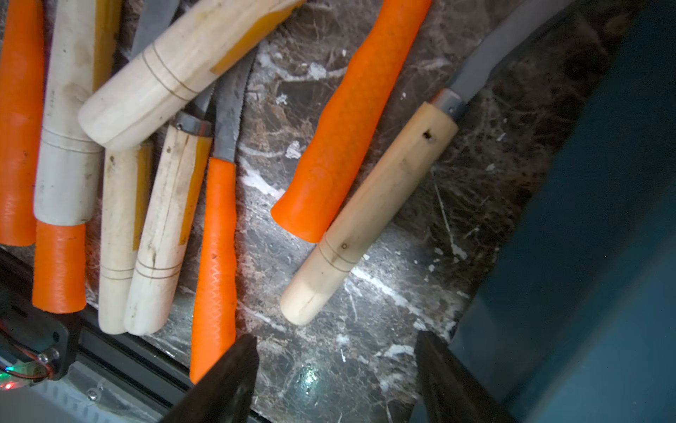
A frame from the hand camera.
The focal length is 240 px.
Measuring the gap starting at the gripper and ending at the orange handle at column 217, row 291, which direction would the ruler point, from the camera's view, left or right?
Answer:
left
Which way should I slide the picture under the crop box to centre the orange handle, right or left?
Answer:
right
